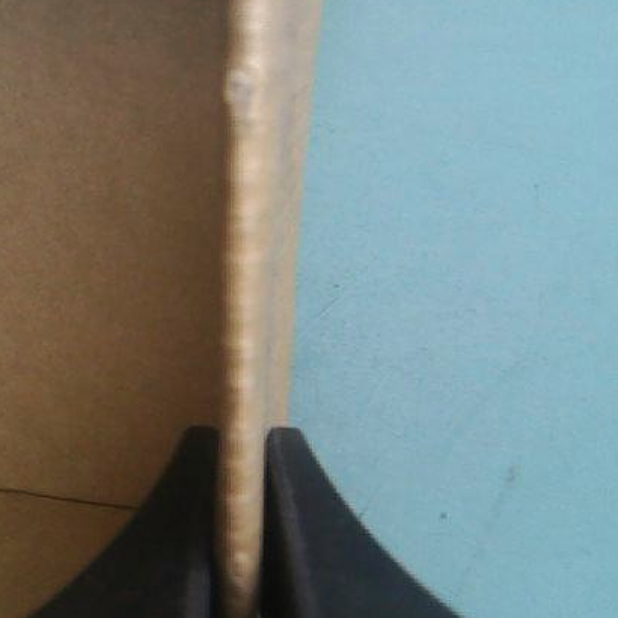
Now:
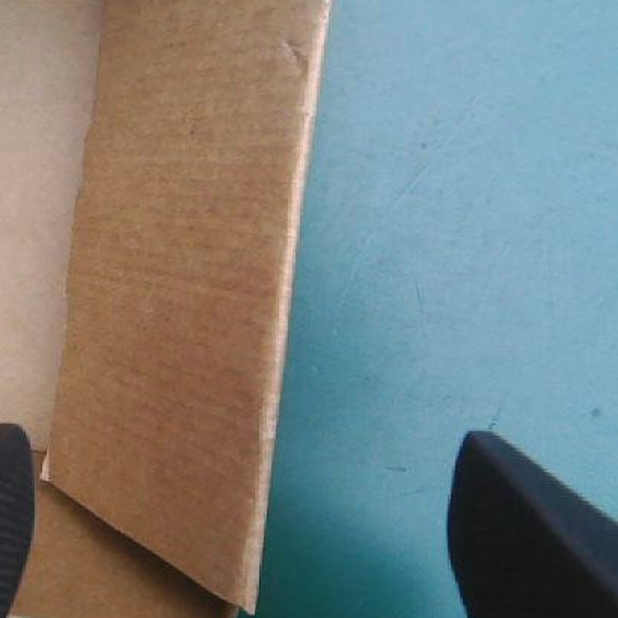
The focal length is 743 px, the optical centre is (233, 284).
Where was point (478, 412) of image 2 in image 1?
[353, 500]
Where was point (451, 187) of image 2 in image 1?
[352, 320]
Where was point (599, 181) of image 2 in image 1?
[460, 335]
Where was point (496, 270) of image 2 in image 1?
[378, 389]
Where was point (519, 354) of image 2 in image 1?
[389, 459]
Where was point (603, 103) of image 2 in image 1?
[467, 279]
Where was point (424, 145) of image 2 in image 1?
[336, 285]
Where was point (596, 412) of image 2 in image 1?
[443, 515]
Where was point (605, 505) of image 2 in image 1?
[444, 596]
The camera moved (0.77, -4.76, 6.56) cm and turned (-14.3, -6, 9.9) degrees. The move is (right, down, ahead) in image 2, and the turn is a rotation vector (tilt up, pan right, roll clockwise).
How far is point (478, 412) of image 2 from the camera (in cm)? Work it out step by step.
In image 1: (353, 500)
Lens distortion: small
Without the rotation = (353, 500) rotated by (14.3, 6, -9.9) degrees = (448, 282)
Parallax in y = 282 - 412 = -130 px
Pixels from centre = 282 - 284 = -2 px
Depth = (focal length * move down - pixels from centre * move ahead) / parallax = (743 * (-4.76) - (-2) * 6.56) / (-130) = (-3536.68 - (-13.12)) / (-130) = -3523.56 / (-130) = 27.1 cm
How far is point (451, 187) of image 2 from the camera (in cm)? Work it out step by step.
In image 1: (352, 320)
Lens distortion: small
Without the rotation = (352, 320) rotated by (14.3, 6, -9.9) degrees = (425, 103)
Parallax in y = 103 - 187 = -84 px
Pixels from centre = 103 - 284 = -181 px
Depth = (focal length * move down - pixels from centre * move ahead) / parallax = (743 * (-4.76) - (-181) * 6.56) / (-84) = (-3536.68 - (-1187.36)) / (-84) = -2349.32 / (-84) = 28.0 cm
